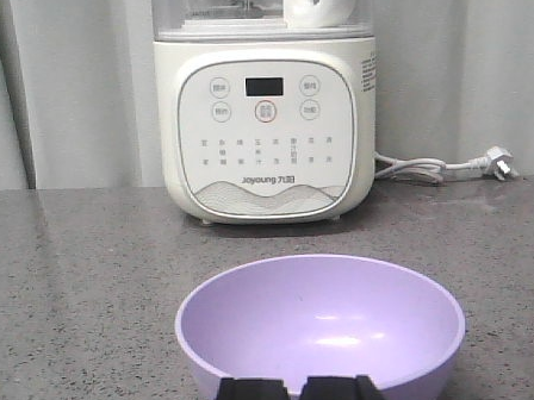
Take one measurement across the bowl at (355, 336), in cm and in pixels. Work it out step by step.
Physical size ≈ 12.7 cm
Edge pixels: (177, 315), (457, 348)
Size in pixels = √((457 - 177)² + (348 - 315)²) = 282 px
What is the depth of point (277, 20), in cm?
51.5
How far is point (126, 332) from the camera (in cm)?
38.2
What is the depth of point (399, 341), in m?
0.311
